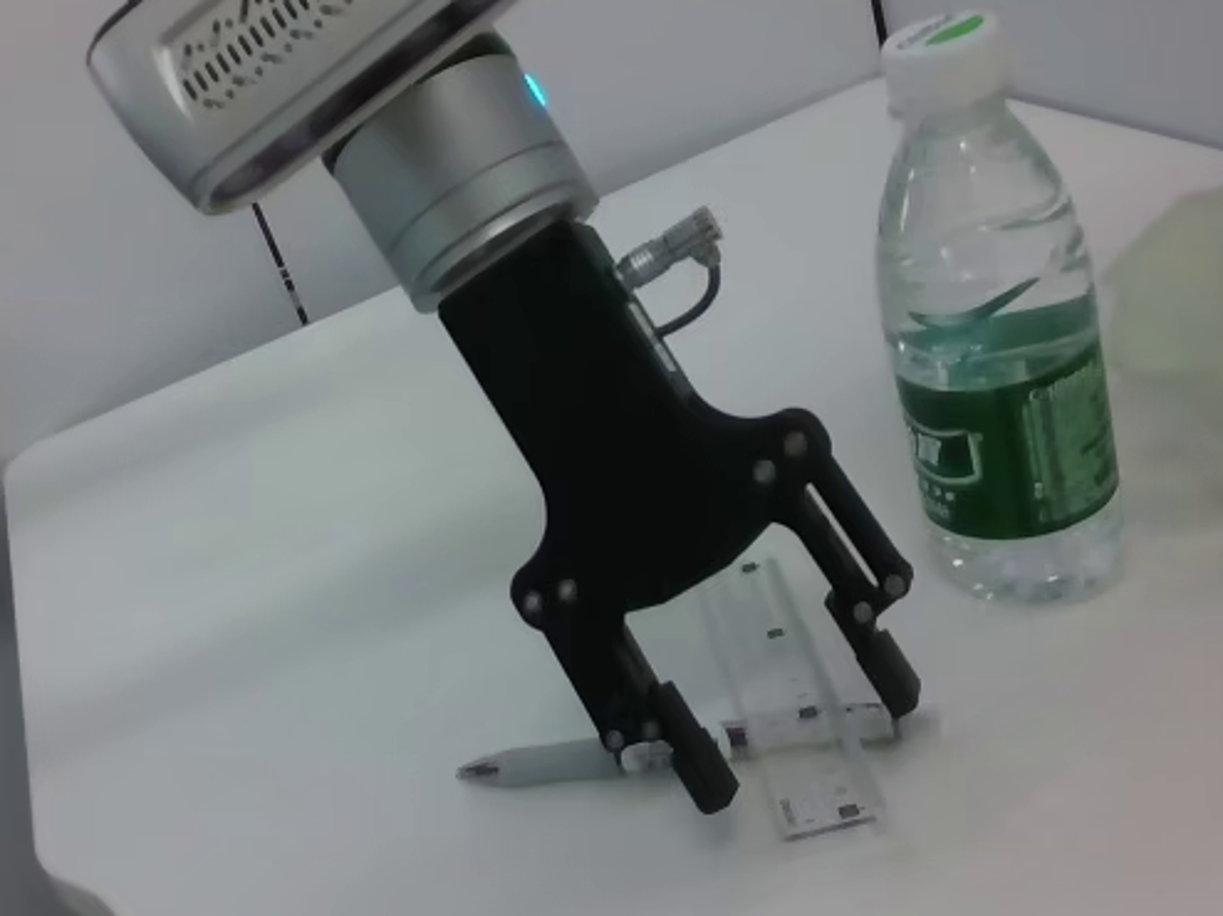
the bottle at (981,258) len = 18.0 cm
estimated depth of the bottle at (981,258) = 41.7 cm
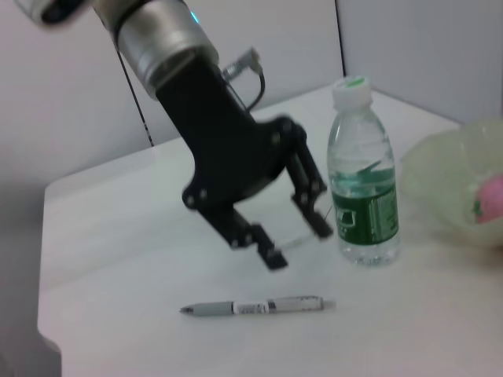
estimated depth of the bottle = 40.9 cm
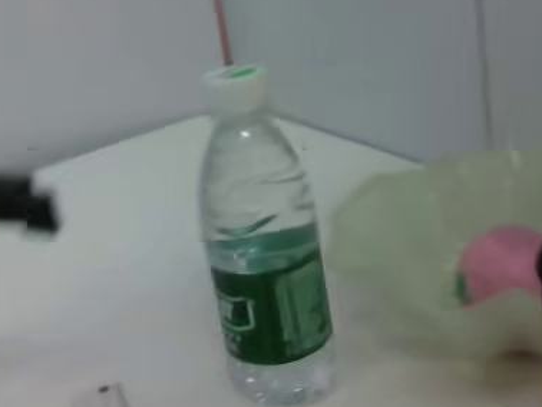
estimated depth of the bottle = 42.4 cm
